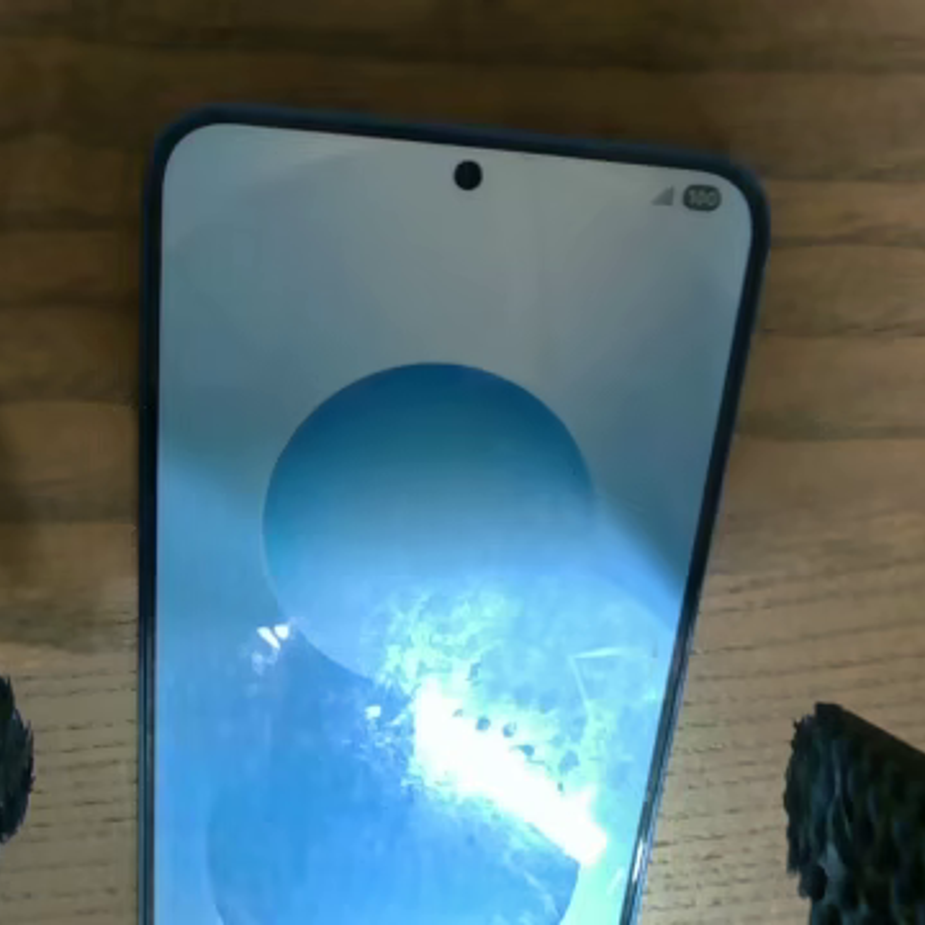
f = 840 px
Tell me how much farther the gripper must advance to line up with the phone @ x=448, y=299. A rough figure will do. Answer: 3 cm more.
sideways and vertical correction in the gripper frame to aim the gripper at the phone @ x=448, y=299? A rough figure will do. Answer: It's 1 cm right and 5 cm up in the gripper's frame.
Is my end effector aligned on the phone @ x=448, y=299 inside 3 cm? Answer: No.
